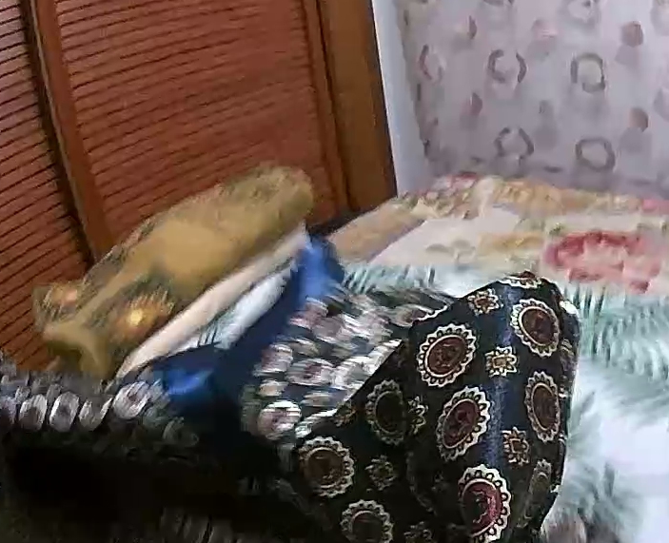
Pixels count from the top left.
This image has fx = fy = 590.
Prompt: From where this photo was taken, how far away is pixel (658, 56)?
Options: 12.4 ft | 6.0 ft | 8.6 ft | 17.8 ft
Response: 6.0 ft

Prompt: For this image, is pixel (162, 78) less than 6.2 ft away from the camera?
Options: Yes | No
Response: Yes

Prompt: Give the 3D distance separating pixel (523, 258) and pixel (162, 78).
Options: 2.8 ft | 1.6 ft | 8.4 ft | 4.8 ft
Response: 2.8 ft

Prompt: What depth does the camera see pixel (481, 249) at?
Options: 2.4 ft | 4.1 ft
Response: 4.1 ft

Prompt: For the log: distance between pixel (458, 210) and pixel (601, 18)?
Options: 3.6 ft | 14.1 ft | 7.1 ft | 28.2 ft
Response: 3.6 ft

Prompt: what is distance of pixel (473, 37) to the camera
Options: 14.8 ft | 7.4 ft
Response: 7.4 ft

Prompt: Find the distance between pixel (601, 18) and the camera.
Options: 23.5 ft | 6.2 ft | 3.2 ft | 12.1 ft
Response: 6.2 ft

